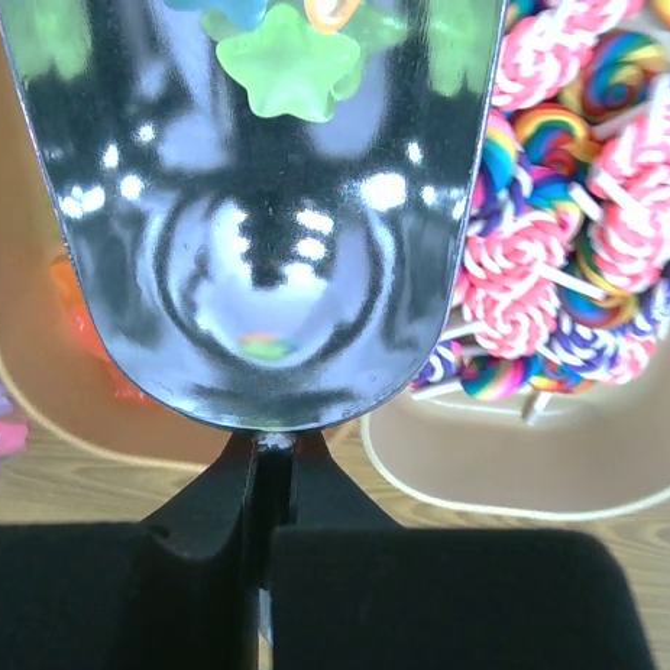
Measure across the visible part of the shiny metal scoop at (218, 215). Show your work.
Actual size ≈ 5.7 cm
Edge pixels: (58, 215), (465, 215)
Apparent size = 465 - 58 = 407 px
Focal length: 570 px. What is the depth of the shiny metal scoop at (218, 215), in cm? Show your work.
Distance from the camera = focal length * actual size / apparent size = 570 * 5.7 / 407 = 8.0 cm
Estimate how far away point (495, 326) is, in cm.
16.0
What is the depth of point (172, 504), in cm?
8.7
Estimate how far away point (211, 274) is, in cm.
8.5
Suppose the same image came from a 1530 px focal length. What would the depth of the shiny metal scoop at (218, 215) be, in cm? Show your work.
Distance from the camera = focal length * actual size / apparent size = 1530 * 5.7 / 407 = 21.4 cm
